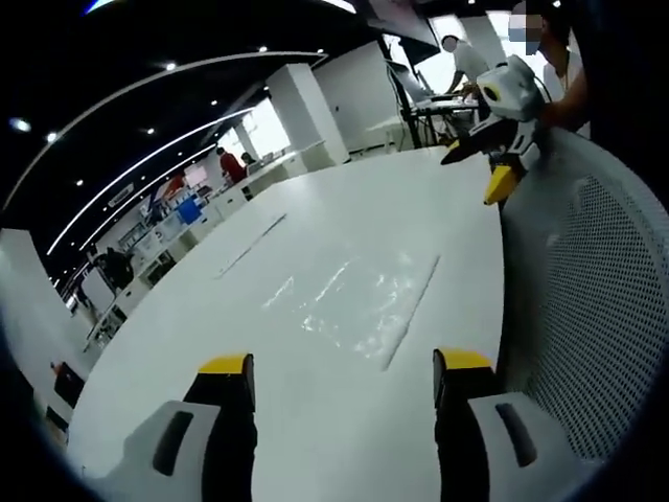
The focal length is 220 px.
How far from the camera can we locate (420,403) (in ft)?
0.487

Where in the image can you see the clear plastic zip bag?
[361,303]

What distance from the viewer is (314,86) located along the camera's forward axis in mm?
3769

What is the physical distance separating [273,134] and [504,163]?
5992 millimetres

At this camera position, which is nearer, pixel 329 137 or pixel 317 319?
pixel 317 319

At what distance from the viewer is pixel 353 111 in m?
4.339

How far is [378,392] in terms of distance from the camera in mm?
173

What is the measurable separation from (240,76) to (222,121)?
1915mm

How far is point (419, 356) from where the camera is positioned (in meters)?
0.187

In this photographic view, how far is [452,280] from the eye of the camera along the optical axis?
242 mm

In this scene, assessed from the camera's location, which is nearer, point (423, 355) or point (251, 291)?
point (423, 355)

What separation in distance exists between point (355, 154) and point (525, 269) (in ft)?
17.017

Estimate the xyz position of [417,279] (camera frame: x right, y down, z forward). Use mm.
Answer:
(99, 36, 268)

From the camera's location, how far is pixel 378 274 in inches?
12.05

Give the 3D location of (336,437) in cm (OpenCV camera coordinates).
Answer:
(-0.3, 16.7, 14.7)

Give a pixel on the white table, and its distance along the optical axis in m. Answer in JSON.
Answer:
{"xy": [261, 314], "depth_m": 0.335}

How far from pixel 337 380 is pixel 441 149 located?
785 mm

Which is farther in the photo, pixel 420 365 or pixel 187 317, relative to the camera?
pixel 187 317

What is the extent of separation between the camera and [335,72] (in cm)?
387.2
